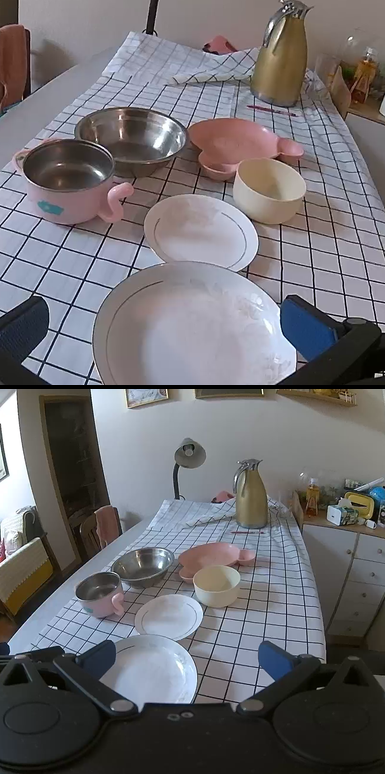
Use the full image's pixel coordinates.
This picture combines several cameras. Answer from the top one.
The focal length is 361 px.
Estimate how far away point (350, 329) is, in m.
0.091
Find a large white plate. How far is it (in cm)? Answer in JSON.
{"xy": [193, 335], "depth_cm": 37.7}
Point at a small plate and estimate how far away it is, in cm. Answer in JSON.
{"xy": [201, 232], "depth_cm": 51.3}
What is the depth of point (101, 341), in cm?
33.4
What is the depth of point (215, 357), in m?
0.358
